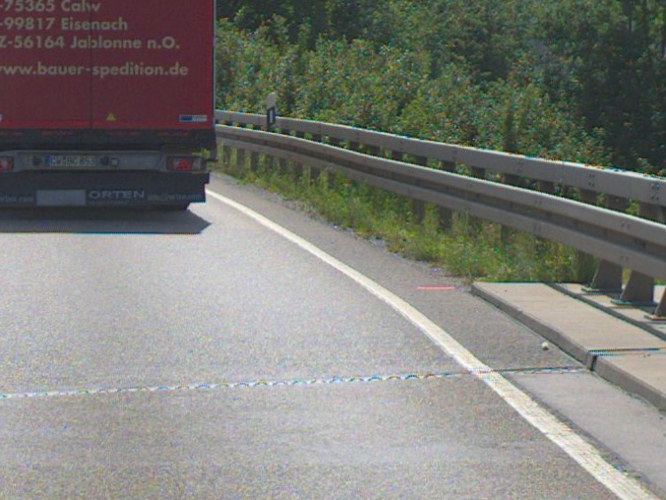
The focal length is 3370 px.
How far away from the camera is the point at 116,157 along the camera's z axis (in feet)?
110

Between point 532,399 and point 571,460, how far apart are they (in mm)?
2374

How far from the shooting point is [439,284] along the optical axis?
24259 mm

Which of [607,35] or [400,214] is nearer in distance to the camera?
[400,214]

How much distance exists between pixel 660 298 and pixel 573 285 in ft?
6.46

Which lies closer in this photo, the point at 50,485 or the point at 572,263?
the point at 50,485

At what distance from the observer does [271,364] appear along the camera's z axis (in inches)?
699

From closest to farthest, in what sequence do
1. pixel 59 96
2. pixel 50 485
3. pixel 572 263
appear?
pixel 50 485
pixel 572 263
pixel 59 96

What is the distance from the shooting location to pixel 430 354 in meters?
18.5

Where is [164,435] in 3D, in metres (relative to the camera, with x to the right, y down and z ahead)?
(-0.72, 0.79, 14.42)

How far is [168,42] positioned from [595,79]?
44943 millimetres

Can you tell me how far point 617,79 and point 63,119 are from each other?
44348 mm

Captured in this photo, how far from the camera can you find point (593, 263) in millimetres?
23814

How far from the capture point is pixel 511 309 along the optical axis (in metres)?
21.8

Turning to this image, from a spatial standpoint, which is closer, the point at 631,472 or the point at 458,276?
the point at 631,472

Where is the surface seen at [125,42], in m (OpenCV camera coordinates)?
(-2.06, -2.04, 33.37)

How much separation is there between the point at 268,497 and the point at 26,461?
1.47m

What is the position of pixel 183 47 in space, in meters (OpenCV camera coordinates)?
(-1.49, -1.99, 33.42)

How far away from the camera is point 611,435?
14.5m

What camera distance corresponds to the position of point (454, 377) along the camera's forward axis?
17218mm

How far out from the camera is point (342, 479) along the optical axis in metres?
12.9

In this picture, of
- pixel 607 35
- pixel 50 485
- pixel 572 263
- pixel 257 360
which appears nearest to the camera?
pixel 50 485

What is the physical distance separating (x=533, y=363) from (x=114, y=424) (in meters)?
3.79
